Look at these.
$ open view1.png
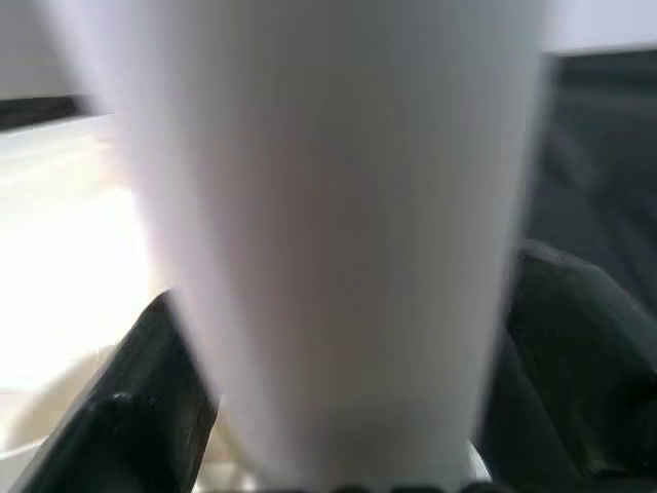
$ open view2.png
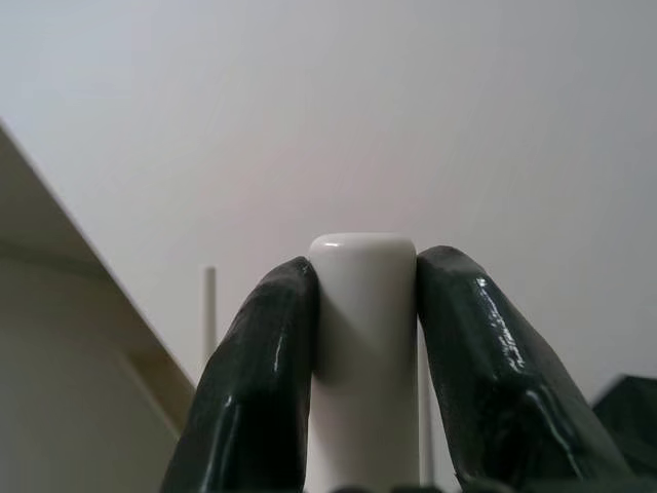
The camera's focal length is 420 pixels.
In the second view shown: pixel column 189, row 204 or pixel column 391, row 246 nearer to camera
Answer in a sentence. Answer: Pixel column 391, row 246 is in front.
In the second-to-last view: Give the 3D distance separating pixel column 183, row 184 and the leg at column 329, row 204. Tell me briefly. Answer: About 0.021m apart.
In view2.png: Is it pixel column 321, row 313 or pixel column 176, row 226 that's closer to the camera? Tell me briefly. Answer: Pixel column 321, row 313.
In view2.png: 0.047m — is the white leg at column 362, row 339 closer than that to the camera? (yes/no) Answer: no
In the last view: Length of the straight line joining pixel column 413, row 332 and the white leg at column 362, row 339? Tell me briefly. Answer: Around 0.014m.
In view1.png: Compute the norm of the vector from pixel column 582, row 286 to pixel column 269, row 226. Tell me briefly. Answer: 0.051m
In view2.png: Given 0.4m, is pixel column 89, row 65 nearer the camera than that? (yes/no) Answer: no
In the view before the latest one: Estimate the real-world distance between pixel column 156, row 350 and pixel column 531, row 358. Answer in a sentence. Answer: That's roughly 0.065m.
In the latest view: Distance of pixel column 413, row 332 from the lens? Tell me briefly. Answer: About 0.096m from the camera.
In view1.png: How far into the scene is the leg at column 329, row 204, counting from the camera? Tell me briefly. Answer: Roughly 0.050m.
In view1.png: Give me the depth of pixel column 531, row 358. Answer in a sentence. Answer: I'd estimate 0.076m.
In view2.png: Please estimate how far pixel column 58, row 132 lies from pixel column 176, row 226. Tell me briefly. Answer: Estimated: 0.356m.
